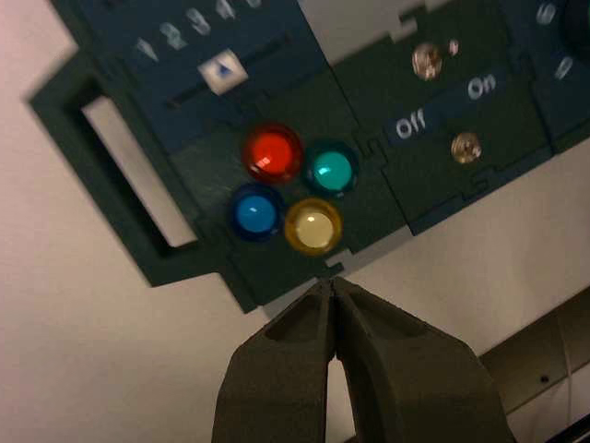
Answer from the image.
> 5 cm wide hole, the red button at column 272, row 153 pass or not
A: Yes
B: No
A
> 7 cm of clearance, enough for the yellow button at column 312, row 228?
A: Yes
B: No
A
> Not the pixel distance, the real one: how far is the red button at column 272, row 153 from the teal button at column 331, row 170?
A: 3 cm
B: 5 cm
A
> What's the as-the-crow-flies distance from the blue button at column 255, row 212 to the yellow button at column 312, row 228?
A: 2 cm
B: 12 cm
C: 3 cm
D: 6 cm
C
